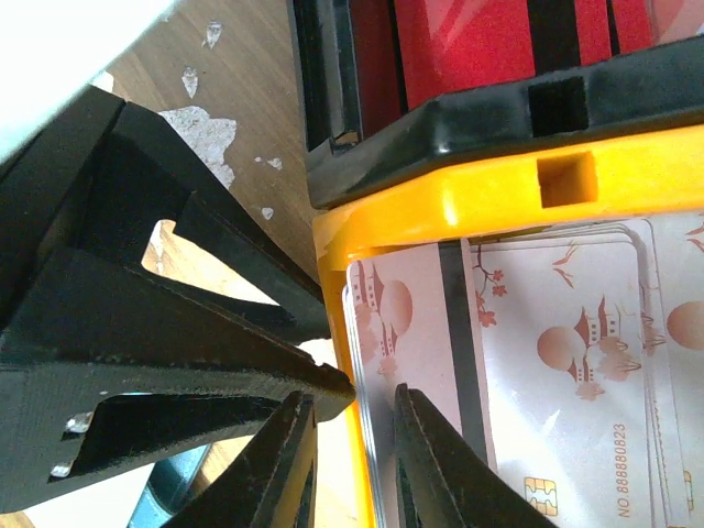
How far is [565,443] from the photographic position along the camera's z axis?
12.4cm

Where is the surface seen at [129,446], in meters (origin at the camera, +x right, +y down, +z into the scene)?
(-0.052, 0.041, 0.098)

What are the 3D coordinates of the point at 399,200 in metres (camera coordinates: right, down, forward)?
(0.008, -0.011, 0.071)

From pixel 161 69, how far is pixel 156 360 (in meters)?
0.140

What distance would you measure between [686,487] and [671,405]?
0.022m

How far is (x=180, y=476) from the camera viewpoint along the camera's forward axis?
0.569 feet

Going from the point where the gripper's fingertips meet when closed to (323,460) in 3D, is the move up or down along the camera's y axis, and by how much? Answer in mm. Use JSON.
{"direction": "down", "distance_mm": 40}

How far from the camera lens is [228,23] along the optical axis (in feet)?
0.509

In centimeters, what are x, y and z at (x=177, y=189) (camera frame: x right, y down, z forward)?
(-4.1, -1.8, 9.9)

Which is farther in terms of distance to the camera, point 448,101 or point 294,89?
point 294,89

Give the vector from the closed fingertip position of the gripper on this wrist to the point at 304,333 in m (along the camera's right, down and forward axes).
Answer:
(-0.016, -0.011, 0.040)

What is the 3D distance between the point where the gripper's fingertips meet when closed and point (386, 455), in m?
0.012

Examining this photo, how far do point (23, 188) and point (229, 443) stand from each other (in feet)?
0.441

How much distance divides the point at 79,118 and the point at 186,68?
0.290 ft

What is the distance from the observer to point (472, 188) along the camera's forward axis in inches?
2.37

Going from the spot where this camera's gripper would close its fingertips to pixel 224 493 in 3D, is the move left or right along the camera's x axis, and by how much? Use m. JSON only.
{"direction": "left", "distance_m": 0.017}

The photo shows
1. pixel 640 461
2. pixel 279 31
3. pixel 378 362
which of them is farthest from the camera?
pixel 279 31

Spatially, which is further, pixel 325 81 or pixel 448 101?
pixel 325 81

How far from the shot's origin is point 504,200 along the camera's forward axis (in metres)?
0.059

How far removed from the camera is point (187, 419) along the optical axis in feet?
0.344

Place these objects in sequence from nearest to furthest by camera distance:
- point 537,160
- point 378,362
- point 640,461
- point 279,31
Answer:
point 537,160 → point 378,362 → point 640,461 → point 279,31

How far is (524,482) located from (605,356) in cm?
4.5

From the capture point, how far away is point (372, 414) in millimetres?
95

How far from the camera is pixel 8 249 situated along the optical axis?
6.1 cm

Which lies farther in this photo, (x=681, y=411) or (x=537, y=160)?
(x=681, y=411)

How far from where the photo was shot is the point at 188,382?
0.253ft

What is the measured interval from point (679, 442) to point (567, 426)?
0.090ft
